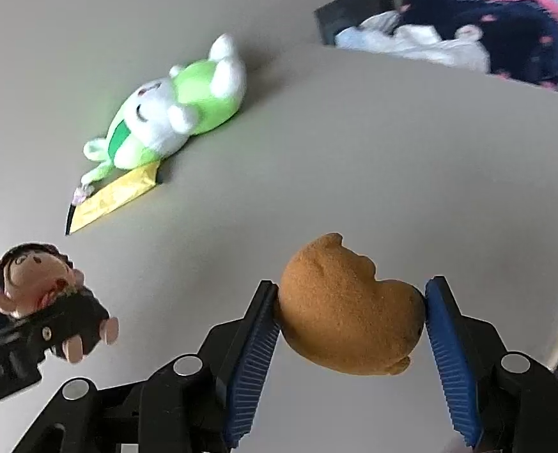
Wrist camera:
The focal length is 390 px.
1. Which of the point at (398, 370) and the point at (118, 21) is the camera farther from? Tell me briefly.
The point at (118, 21) is further away.
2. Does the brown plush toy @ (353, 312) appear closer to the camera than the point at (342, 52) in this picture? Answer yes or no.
yes
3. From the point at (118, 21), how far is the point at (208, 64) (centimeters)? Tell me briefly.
It comes to 13.7 cm.
